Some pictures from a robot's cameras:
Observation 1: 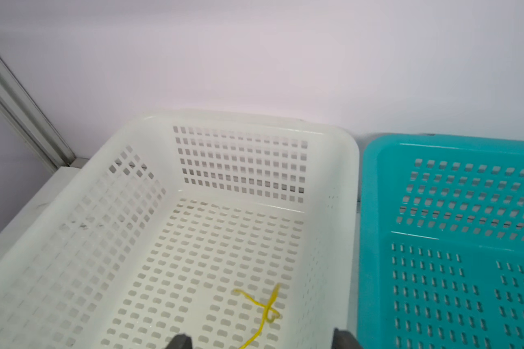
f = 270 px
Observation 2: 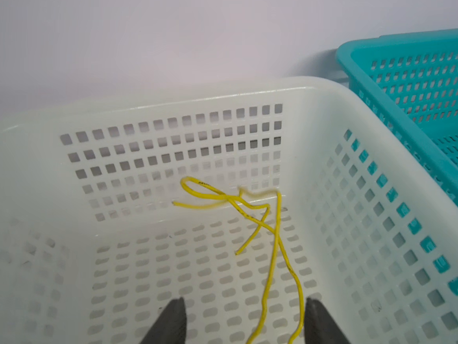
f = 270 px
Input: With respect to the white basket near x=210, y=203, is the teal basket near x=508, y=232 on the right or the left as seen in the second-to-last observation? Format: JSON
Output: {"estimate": "right"}
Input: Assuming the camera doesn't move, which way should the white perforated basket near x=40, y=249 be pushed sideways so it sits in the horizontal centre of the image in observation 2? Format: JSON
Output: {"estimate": "right"}
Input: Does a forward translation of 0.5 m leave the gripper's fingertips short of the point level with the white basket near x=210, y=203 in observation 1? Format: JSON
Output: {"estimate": false}
